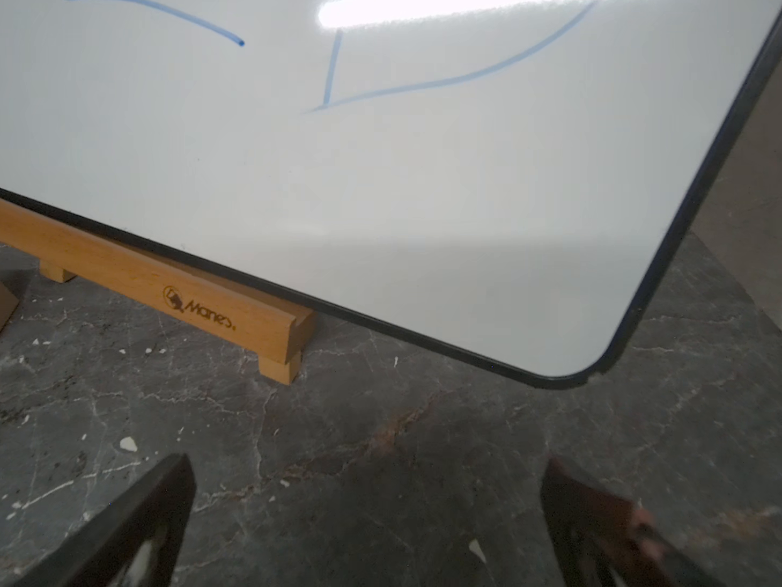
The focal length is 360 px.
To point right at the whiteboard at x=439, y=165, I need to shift 2 cm to the right and 6 cm up.
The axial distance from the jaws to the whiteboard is 7 cm.
